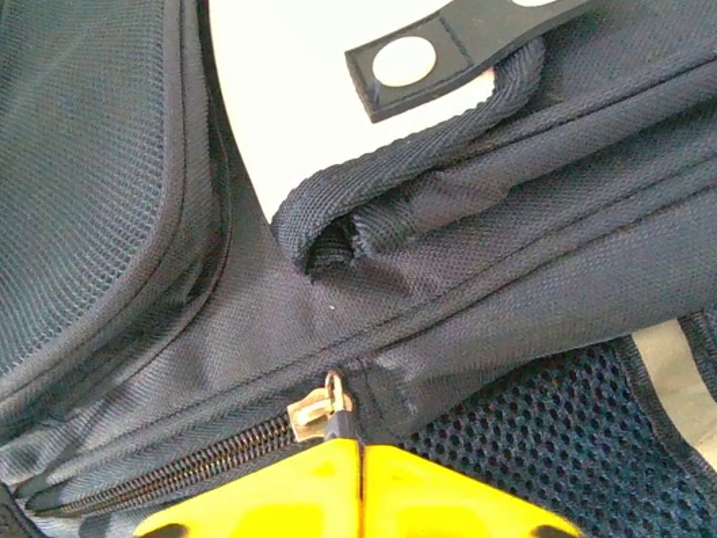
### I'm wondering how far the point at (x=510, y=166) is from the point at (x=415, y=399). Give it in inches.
Approximately 2.1 inches.

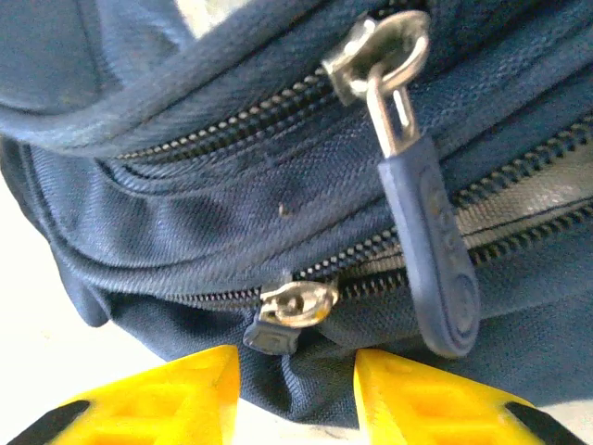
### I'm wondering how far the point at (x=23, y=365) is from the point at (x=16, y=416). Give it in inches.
Approximately 1.1 inches.

